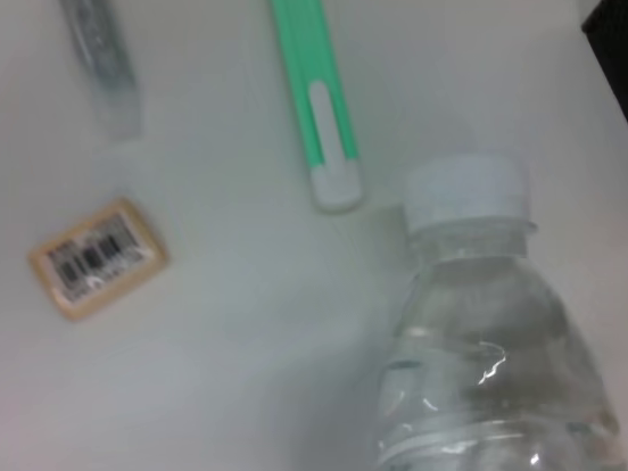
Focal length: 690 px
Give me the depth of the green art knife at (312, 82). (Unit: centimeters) 20.9 cm
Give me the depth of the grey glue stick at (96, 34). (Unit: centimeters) 20.6 cm
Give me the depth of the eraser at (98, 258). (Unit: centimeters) 19.3 cm
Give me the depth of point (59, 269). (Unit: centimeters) 19.2 cm
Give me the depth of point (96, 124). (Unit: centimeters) 21.2 cm
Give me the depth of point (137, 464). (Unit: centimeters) 19.2 cm
